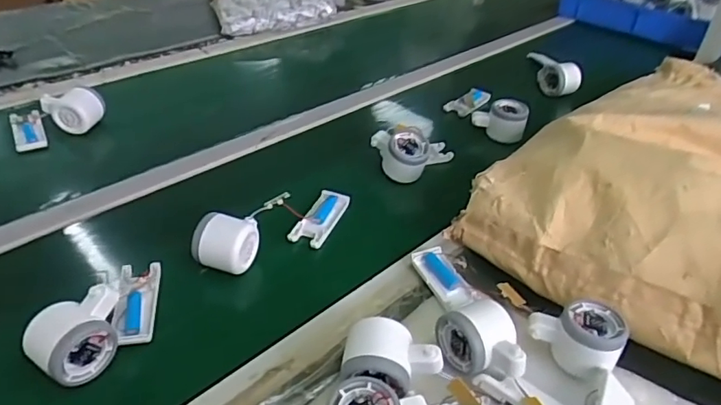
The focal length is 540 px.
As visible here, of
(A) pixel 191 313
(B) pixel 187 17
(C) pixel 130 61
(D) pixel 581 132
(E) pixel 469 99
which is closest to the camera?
(A) pixel 191 313

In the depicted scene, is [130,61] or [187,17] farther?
[187,17]

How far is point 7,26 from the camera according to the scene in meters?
1.086

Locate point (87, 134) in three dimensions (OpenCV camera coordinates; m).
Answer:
(-0.412, -0.102, 0.810)

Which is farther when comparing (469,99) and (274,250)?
(469,99)

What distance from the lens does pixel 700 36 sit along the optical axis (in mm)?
1129

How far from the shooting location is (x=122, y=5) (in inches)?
48.98

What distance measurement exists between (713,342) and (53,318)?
0.587 meters

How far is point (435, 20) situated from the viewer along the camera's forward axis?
156.8 cm

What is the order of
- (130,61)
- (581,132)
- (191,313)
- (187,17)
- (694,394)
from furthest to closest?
(187,17), (130,61), (581,132), (191,313), (694,394)

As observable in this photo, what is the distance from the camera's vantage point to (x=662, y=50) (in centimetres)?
121.2

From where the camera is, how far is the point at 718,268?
0.521 metres

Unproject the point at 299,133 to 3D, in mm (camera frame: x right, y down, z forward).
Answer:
(-93, -105, 814)

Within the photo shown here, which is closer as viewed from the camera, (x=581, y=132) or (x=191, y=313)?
(x=191, y=313)

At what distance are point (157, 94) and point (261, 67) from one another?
241 mm

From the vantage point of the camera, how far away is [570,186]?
0.593 metres

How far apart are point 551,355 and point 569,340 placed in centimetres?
3.5

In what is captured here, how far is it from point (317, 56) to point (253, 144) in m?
0.524

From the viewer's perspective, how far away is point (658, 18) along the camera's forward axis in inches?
47.45

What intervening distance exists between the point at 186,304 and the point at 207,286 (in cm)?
2.8

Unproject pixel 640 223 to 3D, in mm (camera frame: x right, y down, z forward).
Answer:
(286, 21, 549)

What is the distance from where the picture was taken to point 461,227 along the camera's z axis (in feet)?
2.027

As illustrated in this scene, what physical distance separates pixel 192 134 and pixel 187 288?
1.187 feet
